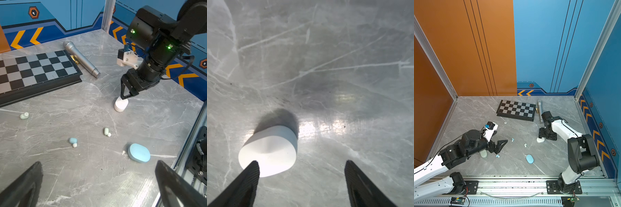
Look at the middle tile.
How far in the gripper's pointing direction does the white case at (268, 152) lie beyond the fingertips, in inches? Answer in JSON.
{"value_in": 0.6}
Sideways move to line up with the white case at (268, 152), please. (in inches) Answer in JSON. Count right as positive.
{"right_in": -1.2}
